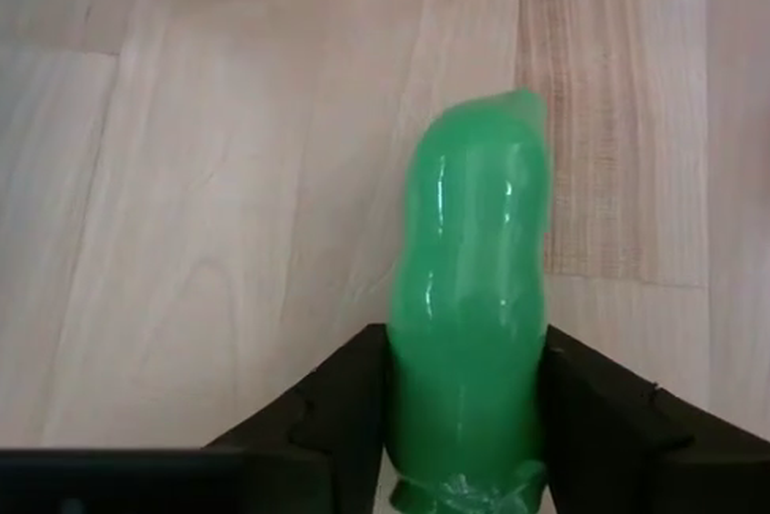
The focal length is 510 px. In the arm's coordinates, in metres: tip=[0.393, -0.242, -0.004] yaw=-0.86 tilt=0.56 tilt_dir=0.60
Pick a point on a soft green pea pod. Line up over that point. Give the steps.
Soft green pea pod: pixel (467, 283)
Where the gripper would land: (444, 346)
Error right in the picture ~ -0.001 m
Error up in the picture ~ 0.008 m
Picture right, in the arm's axes = (cos(yaw), sin(yaw)) = (cos(-0.86), sin(-0.86)) = (0.652, -0.758)
Picture up, in the arm's axes = (-sin(yaw), cos(yaw)) = (0.758, 0.652)
Move = error right * picture right + error up * picture up = -0.001 * (0.652, -0.758) + 0.008 * (0.758, 0.652) = (0.005, 0.006) m
New position = tip + move = (0.393, -0.242) + (0.005, 0.006) = (0.398, -0.236) m
Length of the move = sqrt(0.005**2 + 0.006**2) = 0.008 m
Lined up before the move (within 0.02 m)? 0.008 < 0.02, so yes
